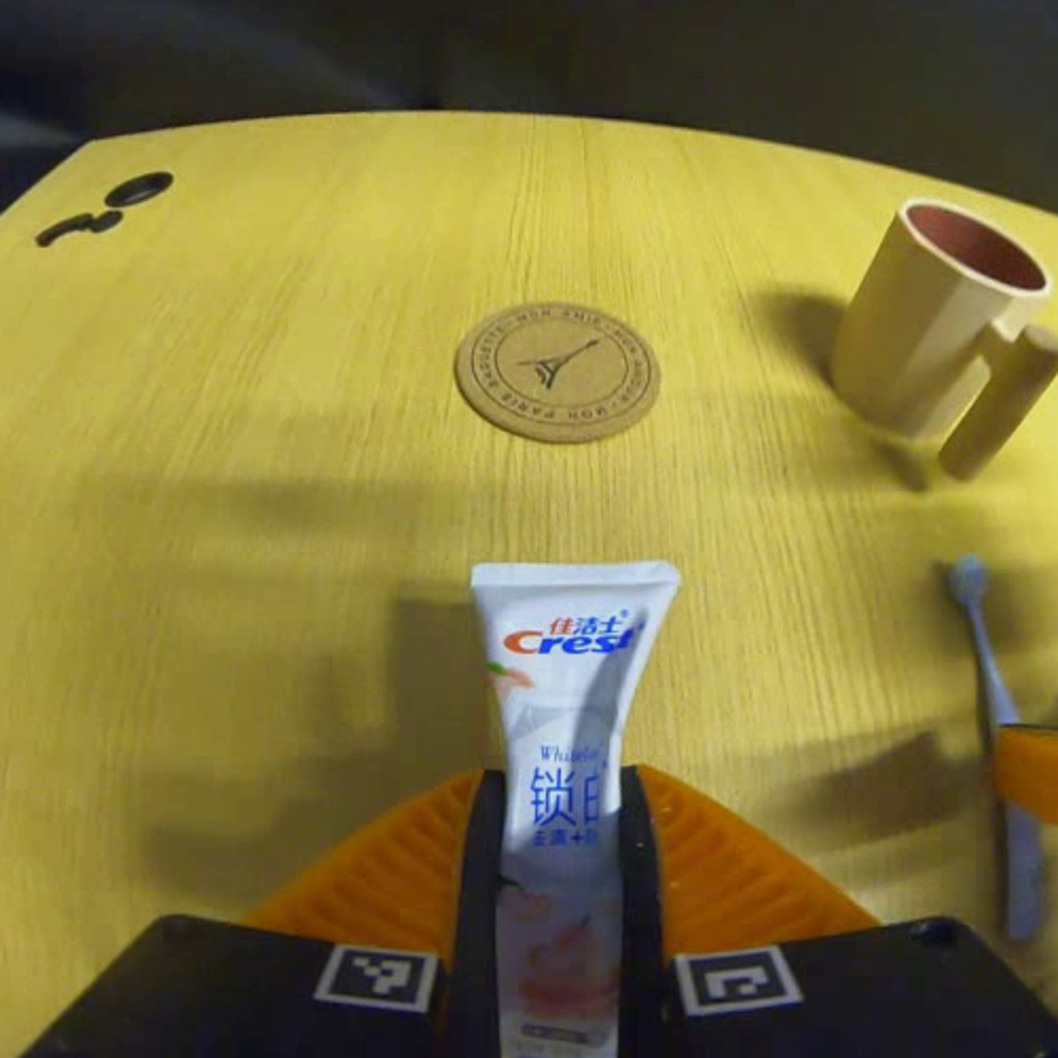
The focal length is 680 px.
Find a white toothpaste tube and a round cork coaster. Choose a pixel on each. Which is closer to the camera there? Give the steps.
White toothpaste tube: at (570, 659), depth ≈ 13.8 cm
Round cork coaster: at (557, 373), depth ≈ 29.7 cm
Compare the depths: 13.8 < 29.7
Closer to the camera: white toothpaste tube
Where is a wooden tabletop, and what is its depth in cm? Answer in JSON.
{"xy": [104, 553], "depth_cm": 21.0}
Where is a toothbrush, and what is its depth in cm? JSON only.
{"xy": [989, 680], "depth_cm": 21.9}
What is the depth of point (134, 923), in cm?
13.0
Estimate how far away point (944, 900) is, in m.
0.164
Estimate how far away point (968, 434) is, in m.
0.245
